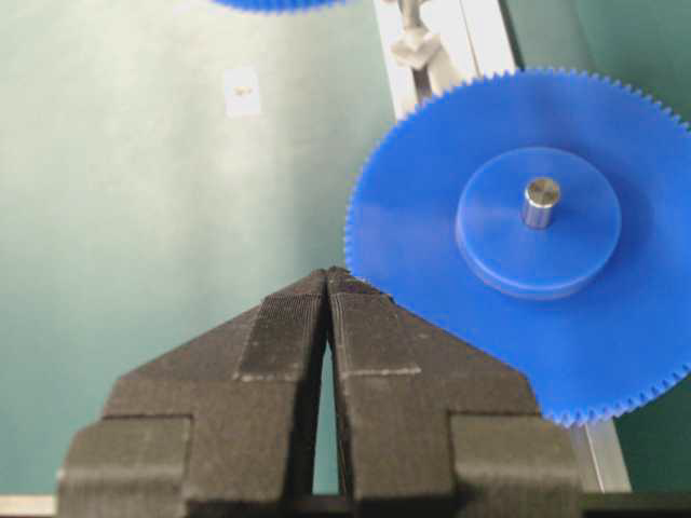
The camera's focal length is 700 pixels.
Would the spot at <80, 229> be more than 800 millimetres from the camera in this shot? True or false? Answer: false
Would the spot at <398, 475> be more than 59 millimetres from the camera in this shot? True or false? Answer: true
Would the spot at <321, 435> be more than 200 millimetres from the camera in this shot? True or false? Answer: true
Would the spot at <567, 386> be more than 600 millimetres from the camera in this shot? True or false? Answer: false
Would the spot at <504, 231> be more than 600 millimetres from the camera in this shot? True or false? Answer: false
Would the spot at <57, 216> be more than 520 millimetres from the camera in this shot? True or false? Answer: false
